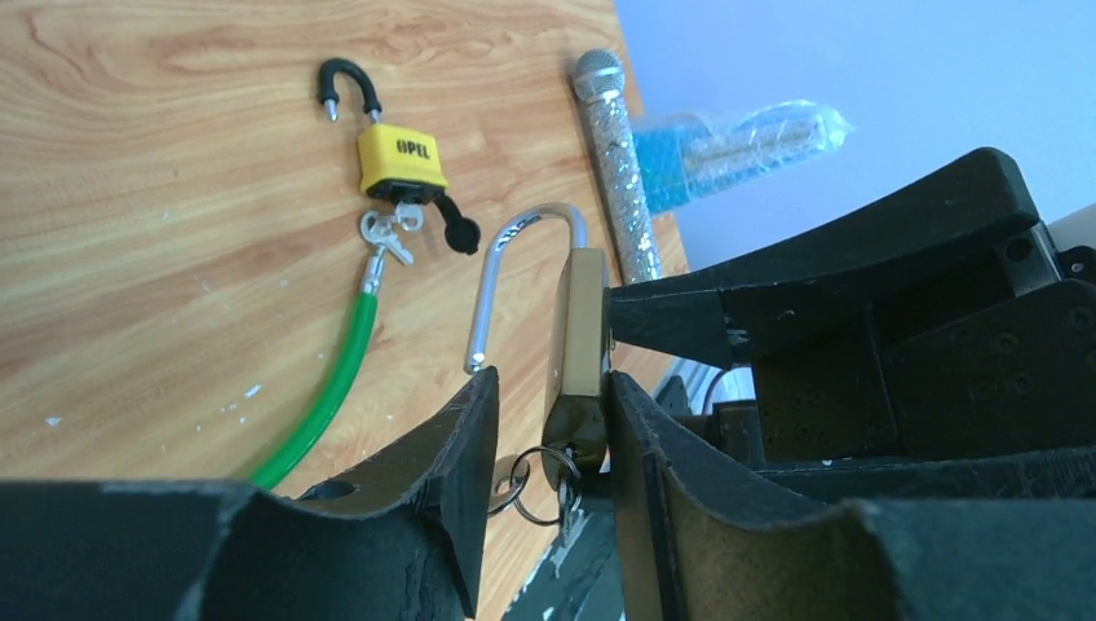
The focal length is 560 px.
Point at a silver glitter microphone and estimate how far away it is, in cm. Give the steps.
Position in the image: (599, 67)
Edge pixels: (597, 169), (637, 161)
Apparent size = sqrt((637 - 597)^2 + (169 - 161)^2) = 41 px
True size: about 4.0 cm
Depth = focal length * true size / apparent size = 560 * 4.0 / 41 = 54.6 cm
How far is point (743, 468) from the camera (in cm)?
8.5
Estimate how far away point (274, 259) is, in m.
0.27
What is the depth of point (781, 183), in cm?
71.5
